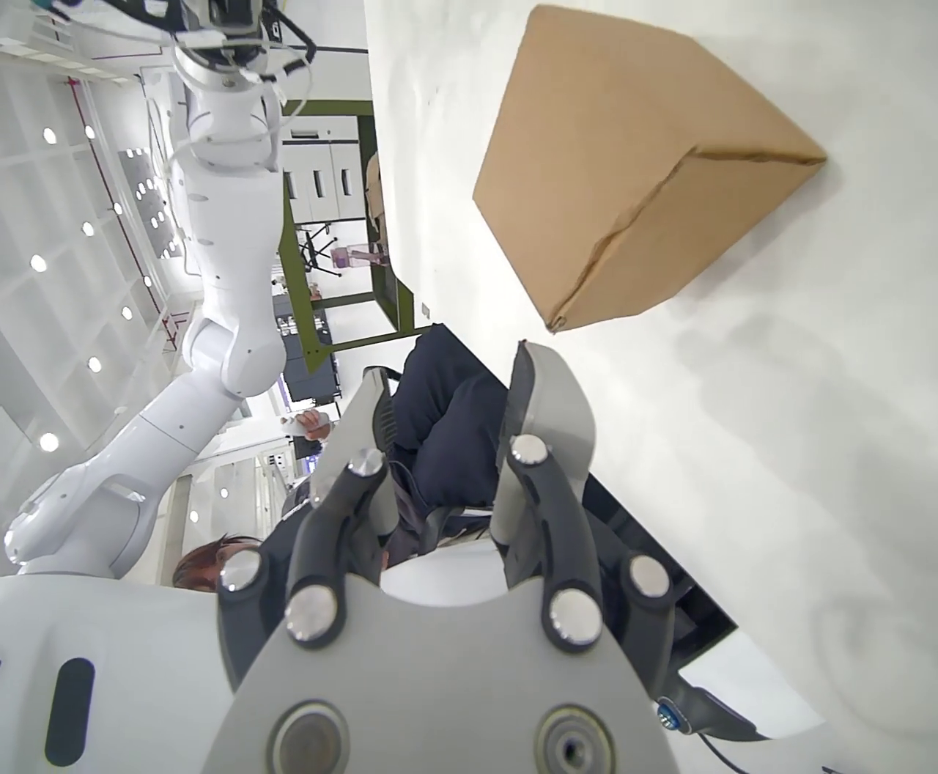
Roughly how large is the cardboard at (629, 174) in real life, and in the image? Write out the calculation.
True span ≈ 11.2 cm
Opposite edges: (519, 48), (708, 264)
Apparent span = √((708 − 519)² + (264 − 48)²) = 287 px
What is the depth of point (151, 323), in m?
6.023
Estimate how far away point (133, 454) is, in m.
0.390
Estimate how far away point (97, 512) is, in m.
0.365
